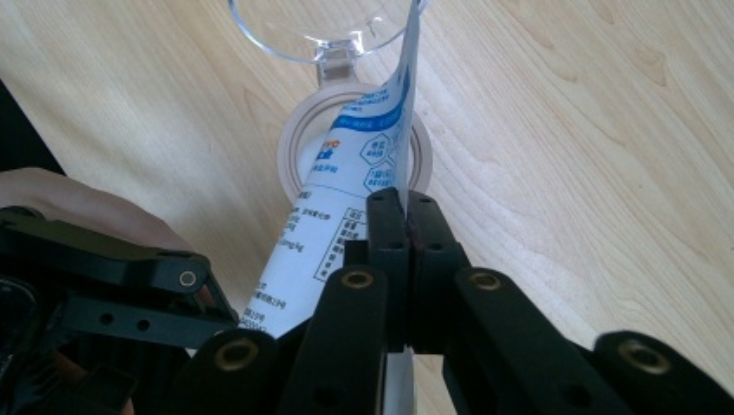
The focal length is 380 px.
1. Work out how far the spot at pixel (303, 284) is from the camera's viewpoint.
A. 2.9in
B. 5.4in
B.
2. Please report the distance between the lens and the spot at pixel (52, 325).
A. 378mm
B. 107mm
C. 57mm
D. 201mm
B.
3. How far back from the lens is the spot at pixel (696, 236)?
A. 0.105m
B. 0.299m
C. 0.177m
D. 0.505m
B.
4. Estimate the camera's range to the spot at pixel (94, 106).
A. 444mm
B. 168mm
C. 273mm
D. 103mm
C.
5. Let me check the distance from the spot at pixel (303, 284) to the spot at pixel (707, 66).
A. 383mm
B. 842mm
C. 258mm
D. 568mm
A.
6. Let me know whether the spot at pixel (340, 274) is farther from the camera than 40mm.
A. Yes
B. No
A.
